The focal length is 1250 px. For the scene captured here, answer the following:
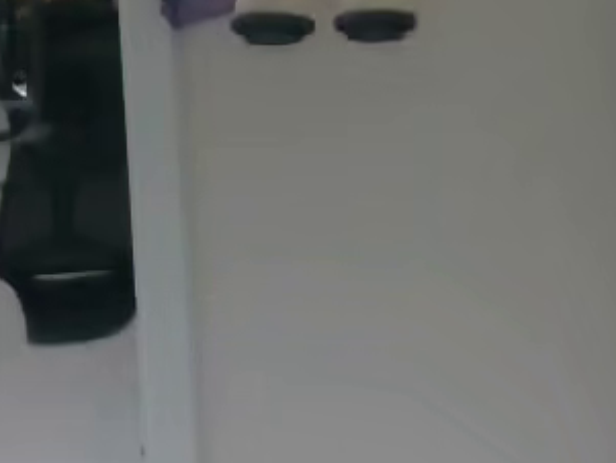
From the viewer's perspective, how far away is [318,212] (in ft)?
4.738

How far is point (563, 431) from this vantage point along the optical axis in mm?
1388

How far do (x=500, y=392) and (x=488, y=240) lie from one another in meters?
0.173

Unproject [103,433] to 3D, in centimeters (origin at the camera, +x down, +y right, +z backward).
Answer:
(71.5, -71.9, -456.0)

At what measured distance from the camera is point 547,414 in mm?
1392

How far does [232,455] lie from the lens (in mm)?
1494

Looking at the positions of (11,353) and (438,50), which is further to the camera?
(11,353)

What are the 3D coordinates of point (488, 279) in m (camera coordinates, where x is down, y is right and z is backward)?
(0.055, 0.202, -1.399)

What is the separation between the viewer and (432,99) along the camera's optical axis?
139.7 centimetres

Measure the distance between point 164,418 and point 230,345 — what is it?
122mm

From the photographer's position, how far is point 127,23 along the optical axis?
4.876 ft

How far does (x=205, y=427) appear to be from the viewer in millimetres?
1501

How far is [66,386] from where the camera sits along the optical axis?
4.576 m

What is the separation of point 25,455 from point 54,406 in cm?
21.8

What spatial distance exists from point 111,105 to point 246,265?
156.6 centimetres

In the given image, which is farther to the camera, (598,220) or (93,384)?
(93,384)

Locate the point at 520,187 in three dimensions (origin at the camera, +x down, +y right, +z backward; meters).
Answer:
(-0.049, 0.237, -1.381)

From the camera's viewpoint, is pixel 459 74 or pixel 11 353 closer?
pixel 459 74

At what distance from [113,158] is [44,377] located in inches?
71.99

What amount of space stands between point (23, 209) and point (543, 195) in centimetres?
189.7

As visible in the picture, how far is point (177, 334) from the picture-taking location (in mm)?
1505
